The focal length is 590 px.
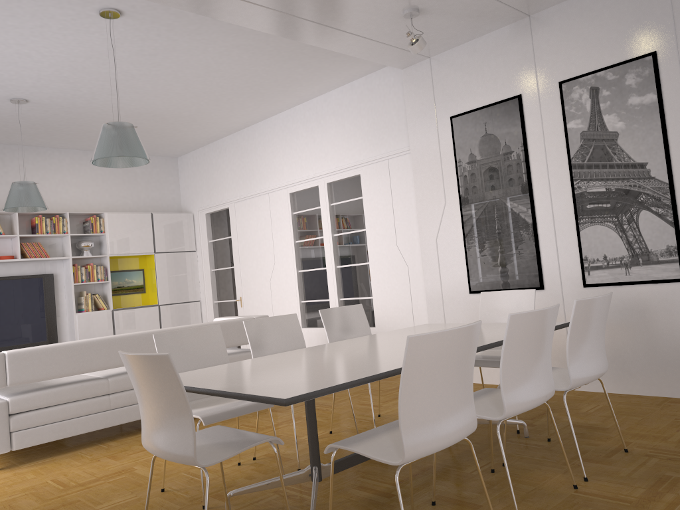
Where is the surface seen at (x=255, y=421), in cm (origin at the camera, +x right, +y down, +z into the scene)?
(-73, 154, 507)

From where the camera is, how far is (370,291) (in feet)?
23.2

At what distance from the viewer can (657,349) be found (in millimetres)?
4580

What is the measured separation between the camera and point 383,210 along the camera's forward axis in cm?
682

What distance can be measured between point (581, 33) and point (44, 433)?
5369 millimetres

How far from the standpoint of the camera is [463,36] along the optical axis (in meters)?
5.58

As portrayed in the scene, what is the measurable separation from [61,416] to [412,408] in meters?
3.49

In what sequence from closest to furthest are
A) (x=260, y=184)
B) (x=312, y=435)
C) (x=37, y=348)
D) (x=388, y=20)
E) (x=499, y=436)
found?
1. (x=499, y=436)
2. (x=312, y=435)
3. (x=37, y=348)
4. (x=388, y=20)
5. (x=260, y=184)

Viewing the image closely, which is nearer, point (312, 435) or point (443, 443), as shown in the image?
point (443, 443)

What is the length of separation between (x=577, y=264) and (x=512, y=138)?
1287 mm

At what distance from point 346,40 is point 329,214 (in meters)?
2.57

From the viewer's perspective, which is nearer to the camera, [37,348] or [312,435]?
[312,435]

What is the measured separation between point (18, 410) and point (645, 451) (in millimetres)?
4266

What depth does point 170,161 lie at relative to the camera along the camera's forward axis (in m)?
10.1

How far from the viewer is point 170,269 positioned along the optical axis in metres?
9.48

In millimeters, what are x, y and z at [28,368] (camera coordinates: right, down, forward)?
(-2353, 950, 4453)

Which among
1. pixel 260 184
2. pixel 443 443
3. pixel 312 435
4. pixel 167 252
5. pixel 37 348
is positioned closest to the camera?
pixel 443 443

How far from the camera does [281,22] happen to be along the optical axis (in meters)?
4.92

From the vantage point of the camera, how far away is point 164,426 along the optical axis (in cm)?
248

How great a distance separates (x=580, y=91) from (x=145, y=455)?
450 centimetres

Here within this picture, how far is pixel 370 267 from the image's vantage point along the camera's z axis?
275 inches

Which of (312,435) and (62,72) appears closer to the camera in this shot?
(312,435)

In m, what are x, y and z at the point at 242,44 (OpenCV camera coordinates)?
(-0.94, -1.92, 5.71)
